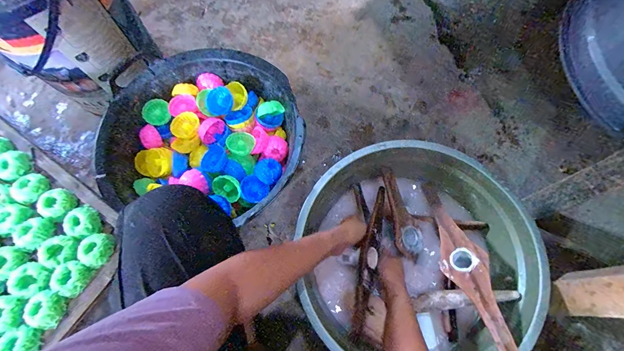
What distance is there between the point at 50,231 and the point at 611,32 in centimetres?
91.9

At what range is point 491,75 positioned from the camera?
2.856 ft

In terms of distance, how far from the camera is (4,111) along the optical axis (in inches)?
33.63

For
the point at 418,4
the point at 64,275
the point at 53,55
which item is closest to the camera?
the point at 64,275

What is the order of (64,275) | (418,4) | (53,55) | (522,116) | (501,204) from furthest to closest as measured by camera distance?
(418,4) > (522,116) > (53,55) > (501,204) > (64,275)

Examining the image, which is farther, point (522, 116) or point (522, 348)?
point (522, 116)

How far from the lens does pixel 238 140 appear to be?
64.2cm

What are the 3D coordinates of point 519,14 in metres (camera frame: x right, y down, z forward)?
(0.631, -0.486, 0.931)

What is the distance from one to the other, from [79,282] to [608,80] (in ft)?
2.812

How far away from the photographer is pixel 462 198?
24.44 inches

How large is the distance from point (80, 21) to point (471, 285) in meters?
0.858

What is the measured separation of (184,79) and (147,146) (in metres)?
0.176

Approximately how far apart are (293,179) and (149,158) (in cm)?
31.8

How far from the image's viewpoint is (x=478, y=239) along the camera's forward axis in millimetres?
609

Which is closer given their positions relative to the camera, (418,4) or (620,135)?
(620,135)

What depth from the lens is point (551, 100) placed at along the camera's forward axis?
2.651 feet

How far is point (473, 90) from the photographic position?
83.8 centimetres

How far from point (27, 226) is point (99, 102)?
15.99 inches

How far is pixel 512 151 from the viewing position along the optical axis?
29.76 inches

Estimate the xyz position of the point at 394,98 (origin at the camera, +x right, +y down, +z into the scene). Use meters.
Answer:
(0.225, -0.208, 0.827)

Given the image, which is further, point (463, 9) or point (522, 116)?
point (463, 9)

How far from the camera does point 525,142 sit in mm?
768

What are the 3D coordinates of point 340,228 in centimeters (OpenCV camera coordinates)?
(5.0, 9.2, 52.5)
